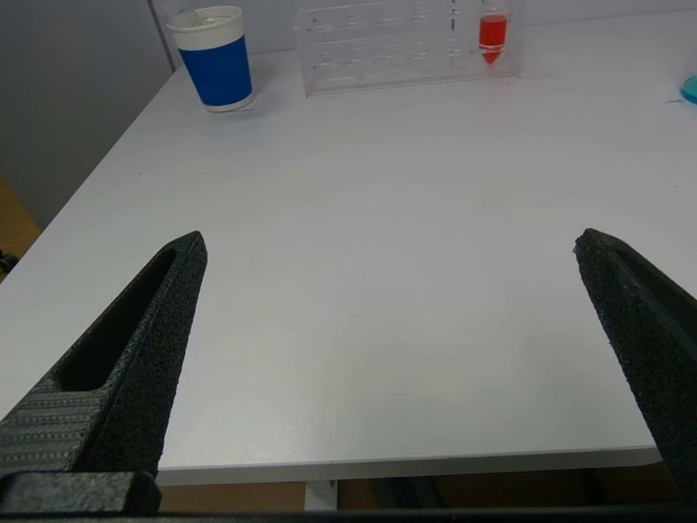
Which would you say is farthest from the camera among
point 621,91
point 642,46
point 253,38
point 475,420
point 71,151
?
point 71,151

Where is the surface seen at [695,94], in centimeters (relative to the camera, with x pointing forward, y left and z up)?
(40.2, -30.7, 14.7)

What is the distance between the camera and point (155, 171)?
0.436m

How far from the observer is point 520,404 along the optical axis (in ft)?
0.727

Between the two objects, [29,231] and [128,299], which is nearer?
[128,299]

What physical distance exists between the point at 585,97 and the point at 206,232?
1.208 ft

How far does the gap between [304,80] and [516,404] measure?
16.93 inches

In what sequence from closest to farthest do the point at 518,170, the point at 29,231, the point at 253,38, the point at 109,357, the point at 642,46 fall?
the point at 109,357, the point at 518,170, the point at 642,46, the point at 253,38, the point at 29,231

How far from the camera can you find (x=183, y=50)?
0.478 metres

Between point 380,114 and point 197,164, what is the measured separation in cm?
18.3

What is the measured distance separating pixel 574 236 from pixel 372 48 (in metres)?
0.361

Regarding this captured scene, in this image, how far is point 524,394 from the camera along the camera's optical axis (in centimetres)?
22.6

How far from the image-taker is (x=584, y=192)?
13.08 inches

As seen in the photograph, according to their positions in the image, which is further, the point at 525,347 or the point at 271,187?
the point at 271,187

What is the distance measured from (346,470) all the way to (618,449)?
12.0cm

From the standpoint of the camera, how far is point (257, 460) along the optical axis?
22.0 centimetres

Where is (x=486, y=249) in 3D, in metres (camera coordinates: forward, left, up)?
(0.303, -0.090, 0.008)

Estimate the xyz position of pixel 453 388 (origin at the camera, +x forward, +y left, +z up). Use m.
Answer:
(0.233, -0.053, -0.063)

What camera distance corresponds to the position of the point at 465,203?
0.341 m

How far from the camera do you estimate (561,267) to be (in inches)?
11.13

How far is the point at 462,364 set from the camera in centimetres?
24.3

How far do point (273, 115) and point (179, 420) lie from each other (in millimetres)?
346

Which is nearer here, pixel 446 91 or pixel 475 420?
pixel 475 420
